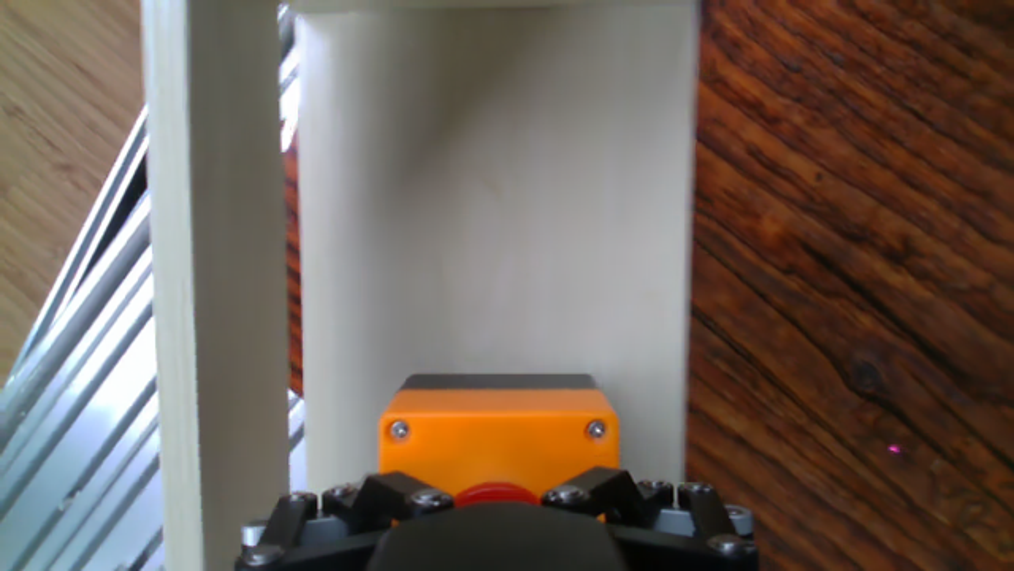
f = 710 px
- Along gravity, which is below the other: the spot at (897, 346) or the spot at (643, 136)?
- The spot at (897, 346) is lower.
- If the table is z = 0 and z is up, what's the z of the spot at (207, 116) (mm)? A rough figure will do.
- It's 351 mm up.
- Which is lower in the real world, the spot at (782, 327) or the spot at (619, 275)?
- The spot at (782, 327) is lower.
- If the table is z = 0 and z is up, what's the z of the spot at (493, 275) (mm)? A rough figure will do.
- Its height is 254 mm.
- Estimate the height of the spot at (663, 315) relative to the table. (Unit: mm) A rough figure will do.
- It's 255 mm up.
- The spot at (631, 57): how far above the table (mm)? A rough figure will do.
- It's 256 mm up.
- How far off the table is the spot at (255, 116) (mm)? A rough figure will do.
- Its height is 316 mm.
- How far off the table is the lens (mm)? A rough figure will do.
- It's 571 mm up.
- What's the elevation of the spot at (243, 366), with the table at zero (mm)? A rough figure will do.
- It's 330 mm up.
